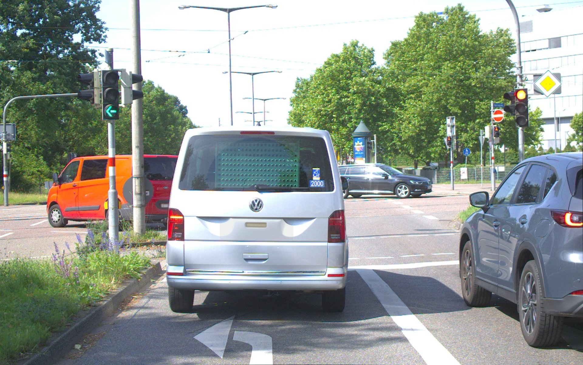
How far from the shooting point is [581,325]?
8.63 m

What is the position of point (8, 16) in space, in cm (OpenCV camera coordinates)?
(-1872, -1072, 6919)

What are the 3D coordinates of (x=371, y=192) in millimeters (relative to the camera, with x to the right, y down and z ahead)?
(3462, 575, 43990)

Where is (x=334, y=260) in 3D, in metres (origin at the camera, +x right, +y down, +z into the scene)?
(0.43, 0.77, 9.92)

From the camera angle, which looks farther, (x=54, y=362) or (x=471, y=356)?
(x=471, y=356)

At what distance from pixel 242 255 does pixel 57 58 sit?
6568 cm

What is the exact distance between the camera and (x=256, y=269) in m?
9.81

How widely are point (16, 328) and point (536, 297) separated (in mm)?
4423

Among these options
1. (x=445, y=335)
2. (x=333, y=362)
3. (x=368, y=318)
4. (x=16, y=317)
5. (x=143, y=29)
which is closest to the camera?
(x=333, y=362)

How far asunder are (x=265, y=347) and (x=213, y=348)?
0.43m

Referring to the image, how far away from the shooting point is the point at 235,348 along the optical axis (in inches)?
348

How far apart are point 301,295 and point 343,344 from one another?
835 millimetres

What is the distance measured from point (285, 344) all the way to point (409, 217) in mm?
20899

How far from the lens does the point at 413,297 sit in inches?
487

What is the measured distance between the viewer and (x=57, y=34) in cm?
6991

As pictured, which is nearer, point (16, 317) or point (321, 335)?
point (16, 317)

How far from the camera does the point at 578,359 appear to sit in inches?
328

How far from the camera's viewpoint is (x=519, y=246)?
938cm

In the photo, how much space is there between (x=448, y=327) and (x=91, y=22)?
63918mm

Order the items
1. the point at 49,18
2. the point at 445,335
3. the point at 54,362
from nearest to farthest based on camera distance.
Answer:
the point at 54,362
the point at 445,335
the point at 49,18

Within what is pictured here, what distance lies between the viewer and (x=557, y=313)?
8.22 m

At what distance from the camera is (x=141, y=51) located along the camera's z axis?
20.0 metres
